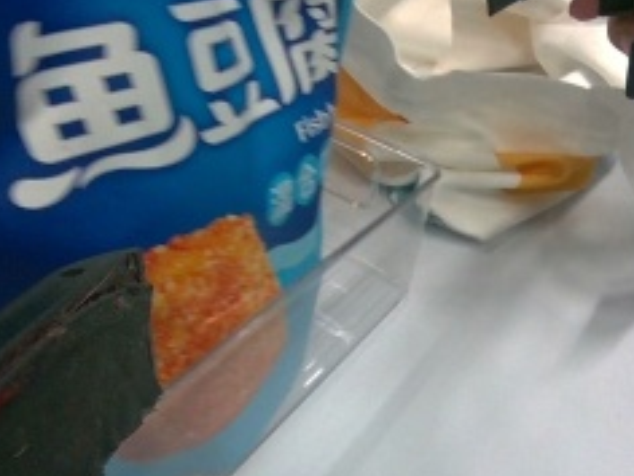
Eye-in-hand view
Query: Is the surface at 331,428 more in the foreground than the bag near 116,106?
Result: no
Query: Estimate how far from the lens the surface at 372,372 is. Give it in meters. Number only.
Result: 0.269
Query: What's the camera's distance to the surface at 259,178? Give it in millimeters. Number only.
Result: 179
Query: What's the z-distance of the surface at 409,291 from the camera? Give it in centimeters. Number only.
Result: 31.4
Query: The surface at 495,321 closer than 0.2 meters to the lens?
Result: no
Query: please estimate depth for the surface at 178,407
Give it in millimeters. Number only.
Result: 179
